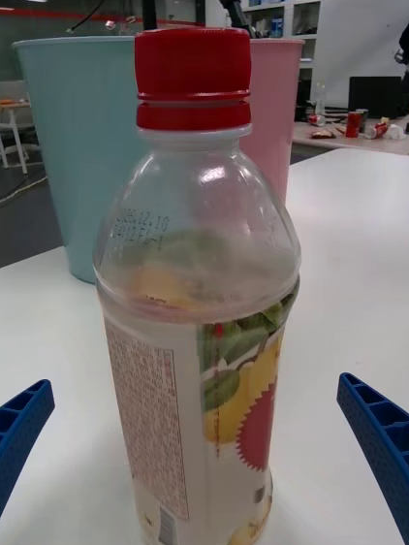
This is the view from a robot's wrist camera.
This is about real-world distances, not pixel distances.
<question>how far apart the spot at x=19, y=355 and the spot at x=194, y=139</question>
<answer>27.3 centimetres</answer>
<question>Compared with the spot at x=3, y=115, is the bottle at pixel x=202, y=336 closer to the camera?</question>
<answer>Yes</answer>
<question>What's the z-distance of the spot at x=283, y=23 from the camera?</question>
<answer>663.1 centimetres</answer>
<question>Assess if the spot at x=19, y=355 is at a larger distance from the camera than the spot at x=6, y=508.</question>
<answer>Yes</answer>
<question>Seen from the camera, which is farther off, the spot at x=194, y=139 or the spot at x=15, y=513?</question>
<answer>The spot at x=15, y=513</answer>
